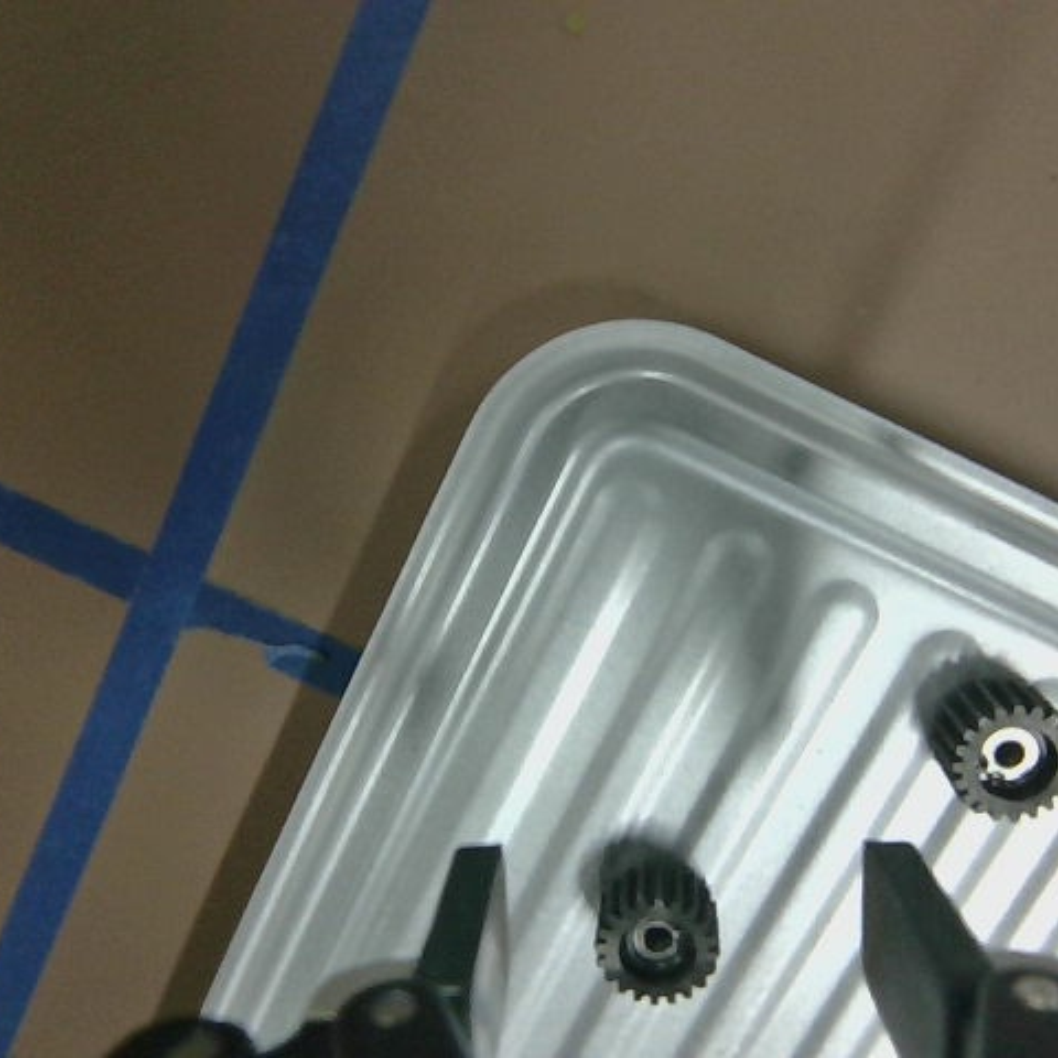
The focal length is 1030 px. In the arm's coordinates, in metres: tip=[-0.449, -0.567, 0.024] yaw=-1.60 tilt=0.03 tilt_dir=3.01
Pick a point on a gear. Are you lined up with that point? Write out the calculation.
Gear: pixel (657, 926)
Where the gripper would land: (672, 830)
Offset right in the image ≈ -0.004 m
Offset up in the image ≈ -0.015 m
Image right, in the arm's axes = (cos(yaw), sin(yaw)) = (cos(-1.60), sin(-1.60)) = (-0.029, -1.000)
Image up, in the arm's axes = (-sin(yaw), cos(yaw)) = (1.000, -0.029)
Move = offset right × image right + offset up × image up = -0.004 × (-0.029, -1.000) + (-0.015) × (1.000, -0.029) = (-0.015, 0.004) m
Target = tip + move = (-0.449, -0.567) + (-0.015, 0.004) = (-0.464, -0.563) m
Distance to move = √((-0.015)² + 0.004²) = 0.016 m
Lined up (within 0.02 m)? 0.016 < 0.02, so yes
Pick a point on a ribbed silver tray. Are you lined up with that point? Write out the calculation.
Ribbed silver tray: pixel (686, 585)
Where the gripper would land: (672, 830)
Offset right in the image ≈ 0.003 m
Offset up in the image ≈ 0.046 m
Image right, in the arm's axes = (cos(yaw), sin(yaw)) = (cos(-1.60), sin(-1.60)) = (-0.029, -1.000)
Image up, in the arm's axes = (-sin(yaw), cos(yaw)) = (1.000, -0.029)
Move = offset right × image right + offset up × image up = 0.003 × (-0.029, -1.000) + 0.046 × (1.000, -0.029) = (0.046, -0.004) m
Target = tip + move = (-0.449, -0.567) + (0.046, -0.004) = (-0.403, -0.571) m
Distance to move = √(0.046² + (-0.004)²) = 0.046 m
Lined up (within 0.02 m)? 0.046 ≥ 0.02, so no
